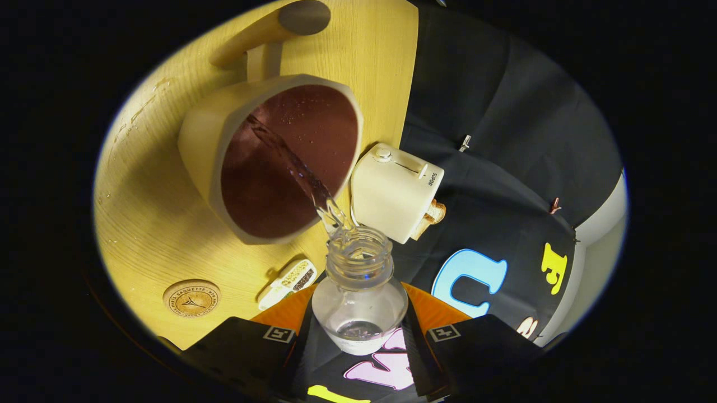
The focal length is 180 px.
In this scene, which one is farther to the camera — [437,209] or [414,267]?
[414,267]

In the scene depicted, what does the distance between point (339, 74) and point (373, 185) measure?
221 mm

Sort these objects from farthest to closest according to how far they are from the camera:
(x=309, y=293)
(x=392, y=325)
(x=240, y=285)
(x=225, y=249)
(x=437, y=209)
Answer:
(x=437, y=209) → (x=240, y=285) → (x=225, y=249) → (x=309, y=293) → (x=392, y=325)

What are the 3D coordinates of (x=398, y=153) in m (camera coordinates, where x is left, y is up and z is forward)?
(-0.071, 0.127, 0.347)

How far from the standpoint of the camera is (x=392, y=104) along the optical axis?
34.8 cm

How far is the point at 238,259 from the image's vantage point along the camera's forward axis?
0.204 meters

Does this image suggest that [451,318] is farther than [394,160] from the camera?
No

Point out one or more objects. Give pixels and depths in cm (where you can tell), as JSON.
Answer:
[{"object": "clear plastic bottle", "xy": [359, 291]}, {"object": "desk", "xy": [150, 224]}, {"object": "round wooden coaster", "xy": [191, 298]}, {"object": "cup", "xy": [269, 163]}, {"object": "white toaster", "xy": [395, 190], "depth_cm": 31.1}]

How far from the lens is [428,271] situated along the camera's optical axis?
563mm

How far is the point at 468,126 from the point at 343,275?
104.6 centimetres

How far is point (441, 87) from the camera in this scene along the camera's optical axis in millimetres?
674

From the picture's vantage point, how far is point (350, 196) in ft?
1.350

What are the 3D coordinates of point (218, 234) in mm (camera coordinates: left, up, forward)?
(163, -33, 159)

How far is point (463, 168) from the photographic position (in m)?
0.862

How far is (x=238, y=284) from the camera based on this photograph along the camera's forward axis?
0.714 ft

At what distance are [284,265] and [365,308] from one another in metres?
0.284

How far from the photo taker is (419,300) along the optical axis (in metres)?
0.105

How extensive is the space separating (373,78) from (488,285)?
31.09 inches
